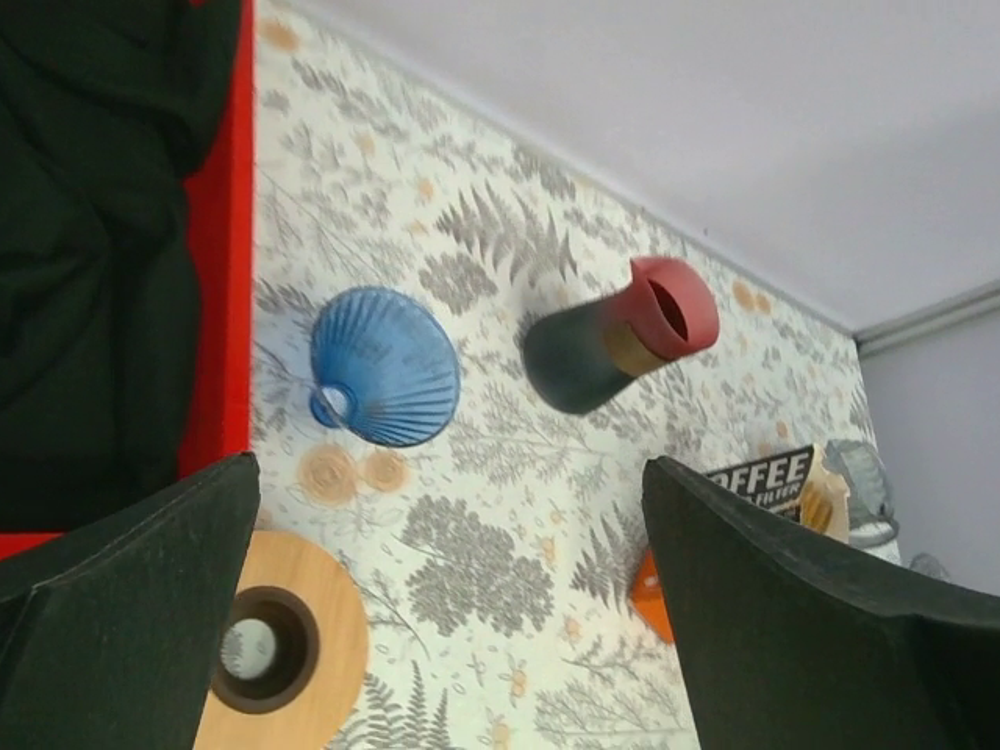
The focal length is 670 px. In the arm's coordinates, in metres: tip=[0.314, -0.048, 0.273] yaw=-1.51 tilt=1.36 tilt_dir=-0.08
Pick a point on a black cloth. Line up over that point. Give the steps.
Black cloth: at (8, 117)
Where the gripper would land: (179, 601)
Offset right in the picture ≈ -0.134 m
Offset up in the picture ≈ 0.222 m
Picture right, in the arm's axes = (cos(yaw), sin(yaw)) = (cos(-1.51), sin(-1.51)) = (0.061, -0.998)
Picture up, in the arm's axes = (-sin(yaw), cos(yaw)) = (0.998, 0.061)
Move = offset right × picture right + offset up × picture up = -0.134 × (0.061, -0.998) + 0.222 × (0.998, 0.061) = (0.213, 0.147) m
New position = tip + move = (0.314, -0.048) + (0.213, 0.147) = (0.527, 0.099) m
Length of the move = √(0.213² + 0.147²) = 0.259 m
Lined up before the move (within 0.02 m)? 0.259 ≥ 0.02, so no
